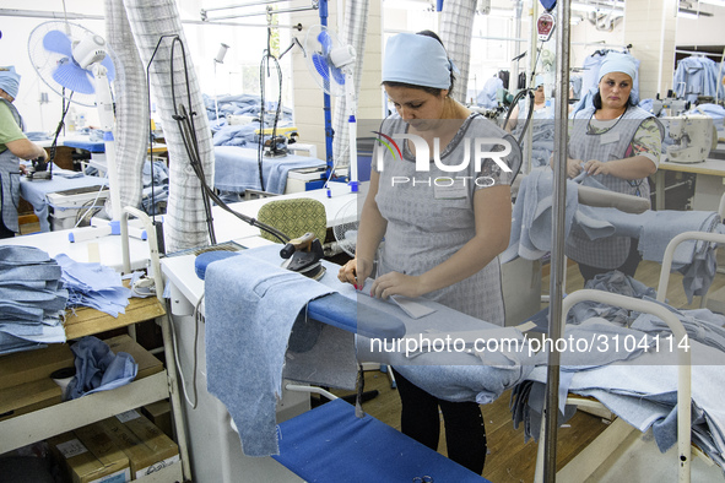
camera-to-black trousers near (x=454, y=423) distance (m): 2.93
